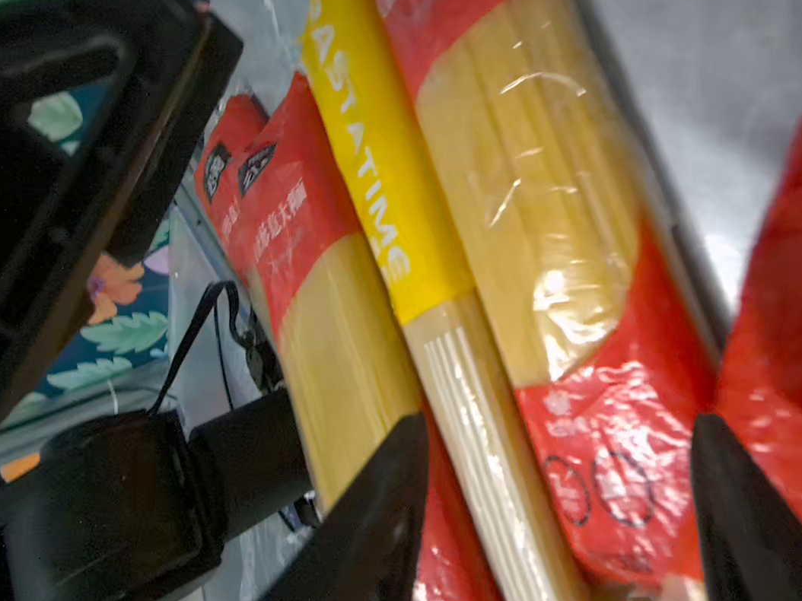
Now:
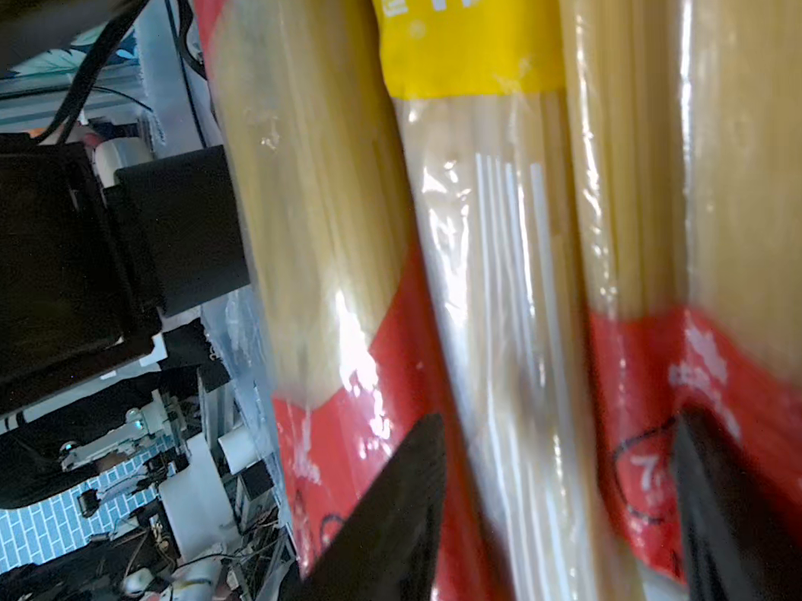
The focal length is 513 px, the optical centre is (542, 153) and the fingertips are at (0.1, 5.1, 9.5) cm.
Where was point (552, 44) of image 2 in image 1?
[457, 270]
